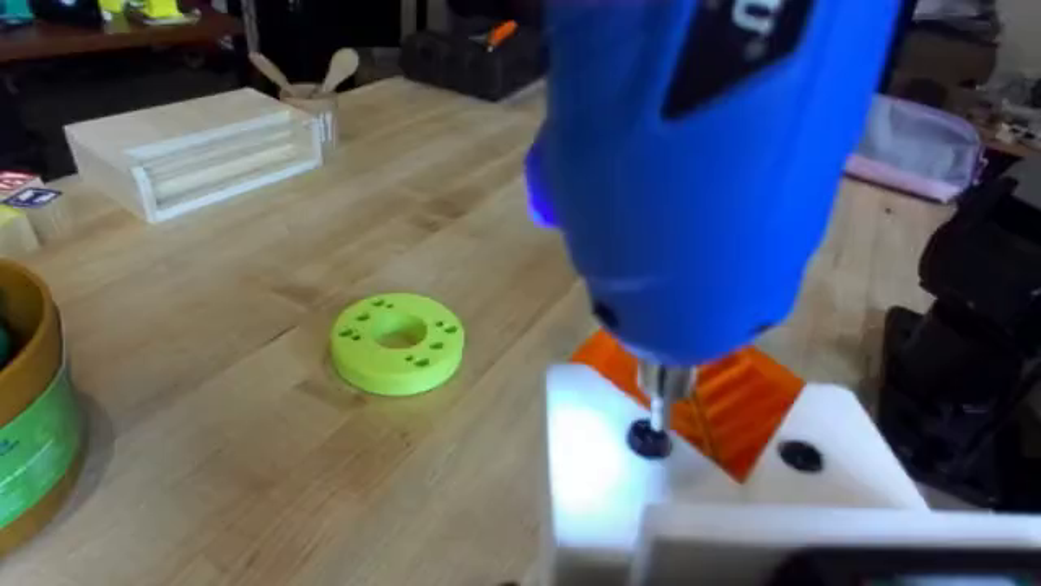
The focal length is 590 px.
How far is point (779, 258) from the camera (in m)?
0.08
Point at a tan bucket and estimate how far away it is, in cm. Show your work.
Location: (30, 414)
Edge pixels: (43, 282), (43, 526)
Apparent size = 526 - 282 = 244 px
Physical size ≈ 11.9 cm
Depth = focal length · physical size / apparent size = 590 · 11.9 / 244 = 28.8 cm
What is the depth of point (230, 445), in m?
0.34
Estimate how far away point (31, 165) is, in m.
1.30
